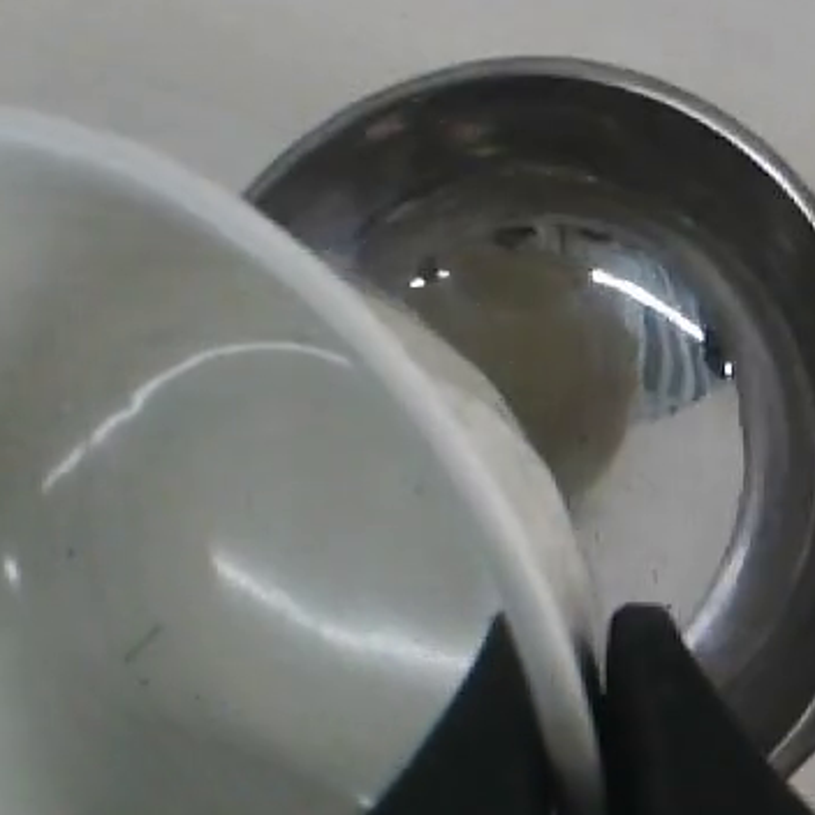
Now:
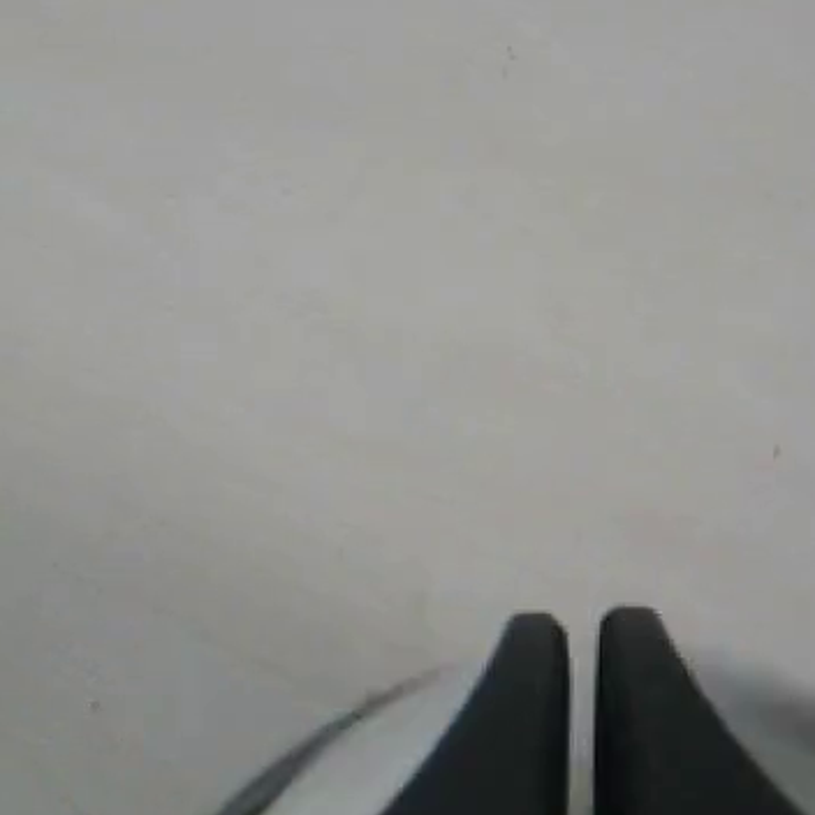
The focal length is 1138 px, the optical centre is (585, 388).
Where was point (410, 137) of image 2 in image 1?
out of view
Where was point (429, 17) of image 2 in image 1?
out of view
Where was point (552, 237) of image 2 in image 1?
out of view
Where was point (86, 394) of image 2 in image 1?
out of view
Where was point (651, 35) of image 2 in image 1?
out of view
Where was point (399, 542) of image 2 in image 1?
[410, 49]
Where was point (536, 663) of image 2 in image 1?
on the gripper
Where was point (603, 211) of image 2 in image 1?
out of view
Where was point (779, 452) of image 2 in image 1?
out of view
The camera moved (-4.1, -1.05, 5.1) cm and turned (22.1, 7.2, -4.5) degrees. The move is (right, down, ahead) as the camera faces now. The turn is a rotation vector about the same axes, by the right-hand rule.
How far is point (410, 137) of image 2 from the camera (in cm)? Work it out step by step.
Same point in image 1: out of view, so can't triangulate
Estimated depth ≈ 32.0 cm
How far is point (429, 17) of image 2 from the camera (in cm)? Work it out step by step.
Same point in image 1: out of view, so can't triangulate
Estimated depth ≈ 34.3 cm
